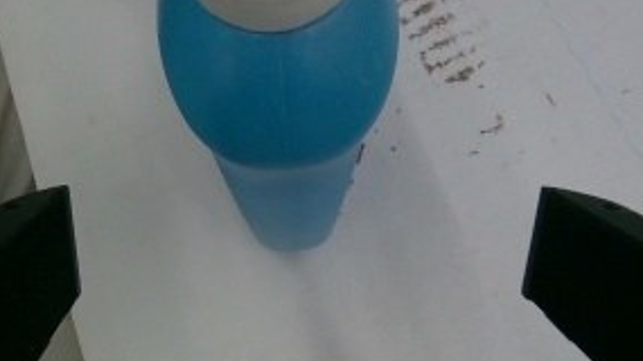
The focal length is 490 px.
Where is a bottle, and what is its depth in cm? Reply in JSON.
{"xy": [280, 10], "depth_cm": 8.0}
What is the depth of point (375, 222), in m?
0.250
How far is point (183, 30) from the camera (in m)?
0.093
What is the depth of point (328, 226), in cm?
20.3
